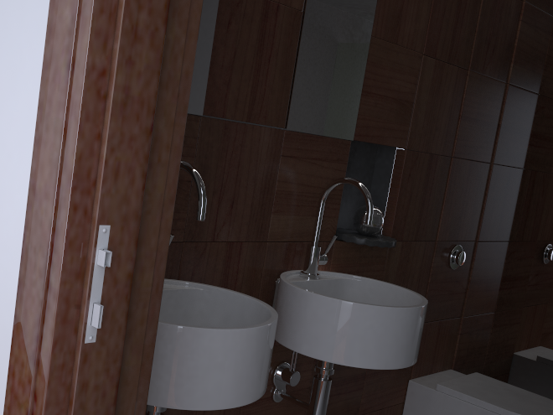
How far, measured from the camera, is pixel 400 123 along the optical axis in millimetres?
2489

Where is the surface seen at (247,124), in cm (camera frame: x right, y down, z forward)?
(-8, -22, 196)

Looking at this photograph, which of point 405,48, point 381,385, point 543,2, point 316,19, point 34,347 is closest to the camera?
point 34,347

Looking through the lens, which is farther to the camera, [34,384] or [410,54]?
[410,54]

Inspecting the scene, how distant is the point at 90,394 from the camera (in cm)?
85

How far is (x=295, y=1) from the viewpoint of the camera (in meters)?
2.01

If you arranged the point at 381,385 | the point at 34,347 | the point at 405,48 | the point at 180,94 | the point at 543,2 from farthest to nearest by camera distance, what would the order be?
the point at 543,2, the point at 381,385, the point at 405,48, the point at 180,94, the point at 34,347

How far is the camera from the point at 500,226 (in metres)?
3.17

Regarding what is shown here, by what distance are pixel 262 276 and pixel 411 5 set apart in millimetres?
1010

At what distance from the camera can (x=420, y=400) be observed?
9.23ft

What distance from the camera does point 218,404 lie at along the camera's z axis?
4.77ft

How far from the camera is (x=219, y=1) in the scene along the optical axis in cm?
181

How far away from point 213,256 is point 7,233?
1.00 m

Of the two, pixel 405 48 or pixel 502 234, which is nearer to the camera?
pixel 405 48

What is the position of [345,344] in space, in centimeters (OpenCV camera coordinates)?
(18, 35, 189)

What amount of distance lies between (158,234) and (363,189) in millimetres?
1209

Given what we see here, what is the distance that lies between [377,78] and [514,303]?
140 cm

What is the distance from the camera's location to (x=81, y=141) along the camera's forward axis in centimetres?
79

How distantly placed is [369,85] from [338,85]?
16 centimetres

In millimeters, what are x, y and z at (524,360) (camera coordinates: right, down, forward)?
(1060, 652, 3201)

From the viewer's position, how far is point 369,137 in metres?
2.37

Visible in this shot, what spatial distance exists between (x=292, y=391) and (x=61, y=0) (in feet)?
5.67
